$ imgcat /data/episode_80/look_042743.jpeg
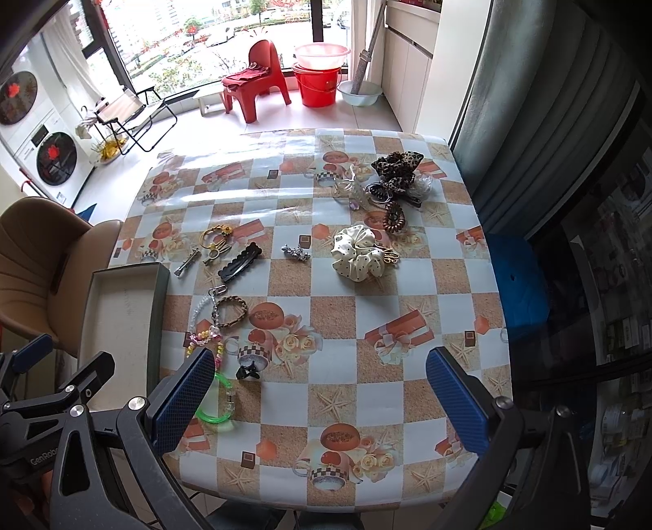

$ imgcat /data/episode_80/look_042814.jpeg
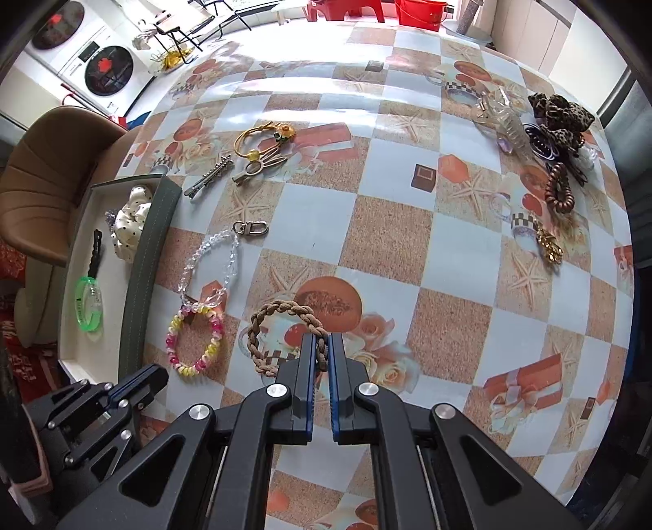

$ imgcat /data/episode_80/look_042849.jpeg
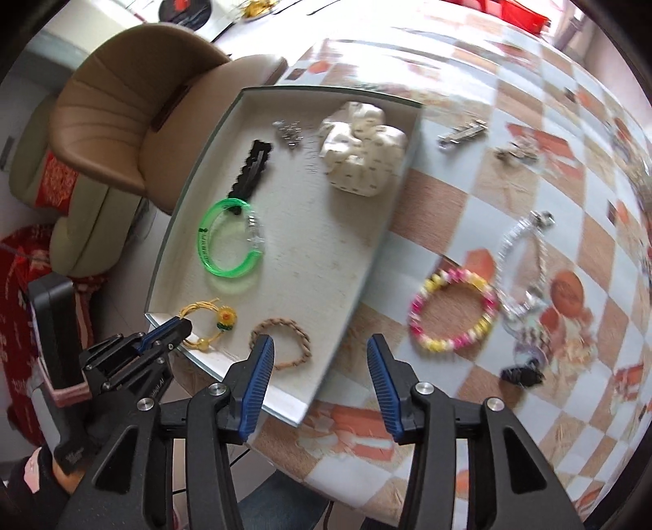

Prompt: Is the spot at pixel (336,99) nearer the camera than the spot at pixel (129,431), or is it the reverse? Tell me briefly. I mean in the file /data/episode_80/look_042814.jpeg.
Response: The spot at pixel (129,431) is closer.

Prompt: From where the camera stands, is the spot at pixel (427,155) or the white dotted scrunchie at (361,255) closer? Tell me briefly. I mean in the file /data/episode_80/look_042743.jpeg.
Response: The white dotted scrunchie at (361,255), it seems.

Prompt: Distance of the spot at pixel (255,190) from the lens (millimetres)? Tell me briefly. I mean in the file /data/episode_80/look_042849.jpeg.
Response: The depth is 239 millimeters.

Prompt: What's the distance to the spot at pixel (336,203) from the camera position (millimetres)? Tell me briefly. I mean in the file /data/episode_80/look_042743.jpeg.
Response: I'd estimate 443 millimeters.

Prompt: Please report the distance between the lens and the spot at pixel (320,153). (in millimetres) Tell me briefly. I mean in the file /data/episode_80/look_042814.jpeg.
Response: Close to 216 millimeters.

